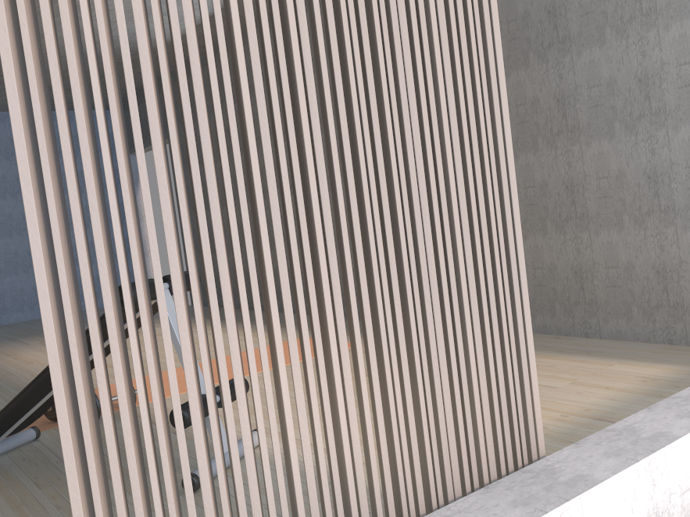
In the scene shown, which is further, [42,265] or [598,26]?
[598,26]

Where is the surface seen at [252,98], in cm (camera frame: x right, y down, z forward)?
(-89, -154, 668)

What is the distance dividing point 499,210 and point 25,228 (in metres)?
8.85

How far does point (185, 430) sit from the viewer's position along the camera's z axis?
10.4ft

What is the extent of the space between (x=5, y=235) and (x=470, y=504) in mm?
8942

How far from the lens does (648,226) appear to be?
3667 millimetres

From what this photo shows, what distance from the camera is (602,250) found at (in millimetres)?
3901

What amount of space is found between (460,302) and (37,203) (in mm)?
914

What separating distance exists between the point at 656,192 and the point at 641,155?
208 millimetres

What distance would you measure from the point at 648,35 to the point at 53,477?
345 cm

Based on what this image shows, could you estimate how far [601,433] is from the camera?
1782 millimetres

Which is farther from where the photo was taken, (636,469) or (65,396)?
(636,469)

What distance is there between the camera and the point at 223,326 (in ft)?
20.8

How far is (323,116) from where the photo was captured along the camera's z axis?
1.38m

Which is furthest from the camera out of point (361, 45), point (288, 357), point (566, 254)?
point (288, 357)

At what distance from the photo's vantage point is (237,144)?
1.22m

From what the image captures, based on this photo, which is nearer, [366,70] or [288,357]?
[366,70]

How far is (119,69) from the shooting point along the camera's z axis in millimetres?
7613

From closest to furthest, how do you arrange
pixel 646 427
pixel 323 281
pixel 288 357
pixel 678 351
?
pixel 323 281, pixel 646 427, pixel 678 351, pixel 288 357

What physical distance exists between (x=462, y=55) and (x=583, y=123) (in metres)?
2.57

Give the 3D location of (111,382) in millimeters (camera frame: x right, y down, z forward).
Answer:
(-1517, 804, 4475)

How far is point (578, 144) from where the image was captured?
393cm

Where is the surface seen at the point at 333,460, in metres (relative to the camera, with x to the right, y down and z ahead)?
(-0.02, 0.39, 1.33)
